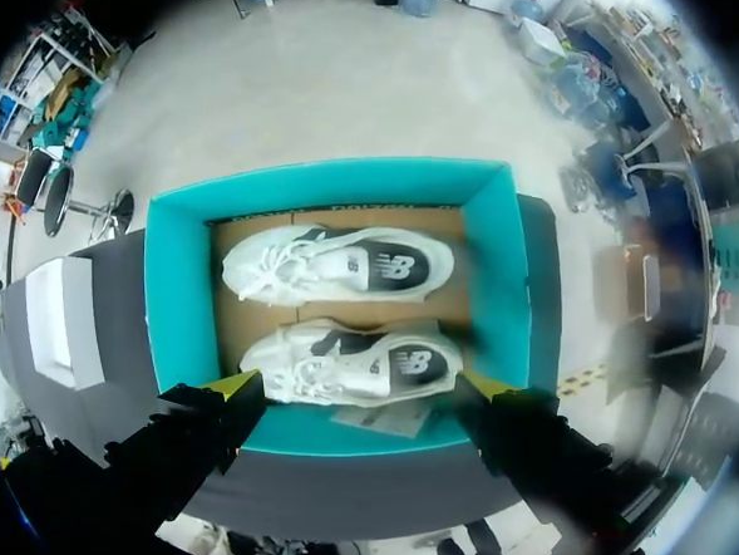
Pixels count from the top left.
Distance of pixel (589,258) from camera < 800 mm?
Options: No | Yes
No

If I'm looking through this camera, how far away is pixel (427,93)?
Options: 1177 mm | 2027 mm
1177 mm

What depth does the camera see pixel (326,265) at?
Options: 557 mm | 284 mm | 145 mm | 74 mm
284 mm

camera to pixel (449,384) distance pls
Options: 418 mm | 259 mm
259 mm

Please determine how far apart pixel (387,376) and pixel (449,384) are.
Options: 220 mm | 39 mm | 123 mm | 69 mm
69 mm

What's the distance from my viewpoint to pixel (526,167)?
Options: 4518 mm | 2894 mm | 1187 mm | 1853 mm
1187 mm

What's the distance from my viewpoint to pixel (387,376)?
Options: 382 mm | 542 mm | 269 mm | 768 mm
269 mm

